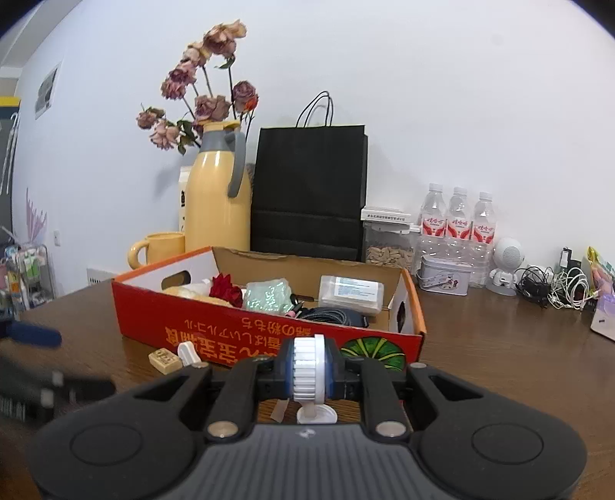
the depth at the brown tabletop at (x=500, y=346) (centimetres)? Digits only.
32.3
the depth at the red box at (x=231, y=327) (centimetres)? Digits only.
23.9
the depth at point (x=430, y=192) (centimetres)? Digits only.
61.3
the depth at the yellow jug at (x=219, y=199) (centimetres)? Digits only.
51.1
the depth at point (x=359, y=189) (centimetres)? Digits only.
56.2
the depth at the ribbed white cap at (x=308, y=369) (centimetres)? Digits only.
10.4
